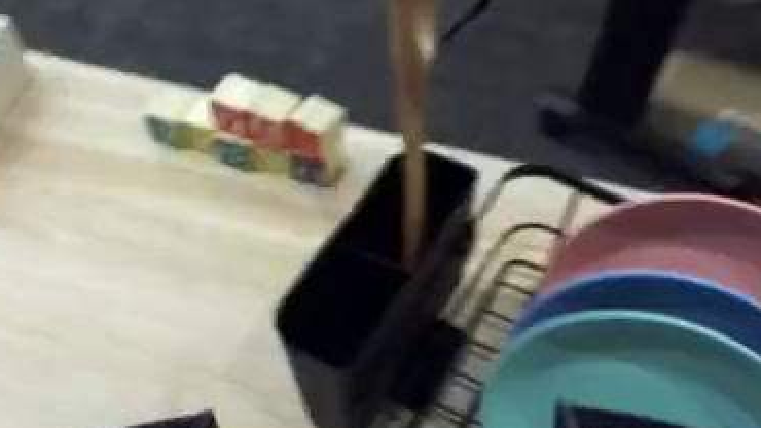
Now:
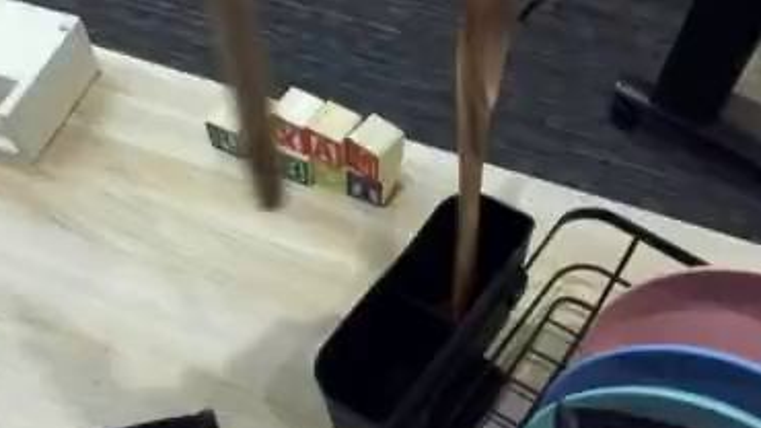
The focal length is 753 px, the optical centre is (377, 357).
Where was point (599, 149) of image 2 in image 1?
[532, 157]
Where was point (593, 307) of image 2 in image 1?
[542, 267]
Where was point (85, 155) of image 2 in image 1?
[23, 155]
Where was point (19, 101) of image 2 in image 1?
out of view
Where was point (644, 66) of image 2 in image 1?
[567, 78]
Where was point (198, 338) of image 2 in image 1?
[153, 324]
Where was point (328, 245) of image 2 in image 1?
[278, 227]
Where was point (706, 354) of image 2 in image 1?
[658, 274]
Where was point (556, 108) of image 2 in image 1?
[487, 121]
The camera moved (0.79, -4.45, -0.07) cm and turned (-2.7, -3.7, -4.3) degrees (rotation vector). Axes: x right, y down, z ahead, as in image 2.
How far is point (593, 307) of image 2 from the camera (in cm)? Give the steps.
In image 1: (542, 267)
Lens distortion: small
With the camera's turn undone = (542, 267) rotated by (2.7, 3.7, 4.3) degrees = (603, 244)
Shift in y = 244 - 307 = -63 px
Pixels from centre = 244 - 357 = -113 px
Depth = (focal length · move down - pixels from centre · move ahead) / shift = (753 · (-4.45) - (-113) · (-0.07)) / (-63) = (-3350.85 - 7.91) / (-63) = -3358.76 / (-63) = 53.3 cm
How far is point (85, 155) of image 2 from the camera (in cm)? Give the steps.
In image 1: (23, 155)
Lens distortion: small
With the camera's turn undone = (23, 155) rotated by (2.7, 3.7, 4.3) degrees = (93, 99)
Shift in y = 99 - 155 = -56 px
Pixels from centre = 99 - 357 = -258 px
Depth = (focal length · move down - pixels from centre · move ahead) / shift = (753 · (-4.45) - (-258) · (-0.07)) / (-56) = (-3350.85 - 18.06) / (-56) = -3368.91 / (-56) = 60.2 cm
